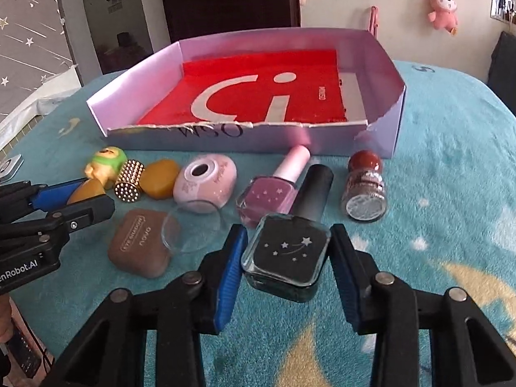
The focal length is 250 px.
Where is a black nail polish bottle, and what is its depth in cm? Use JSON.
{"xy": [285, 257], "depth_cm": 10.1}
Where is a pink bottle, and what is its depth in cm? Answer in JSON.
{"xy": [266, 195], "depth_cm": 16.1}
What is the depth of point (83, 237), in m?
0.159
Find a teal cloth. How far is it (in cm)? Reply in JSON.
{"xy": [482, 216], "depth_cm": 14.9}
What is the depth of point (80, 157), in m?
0.251
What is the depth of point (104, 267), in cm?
14.1
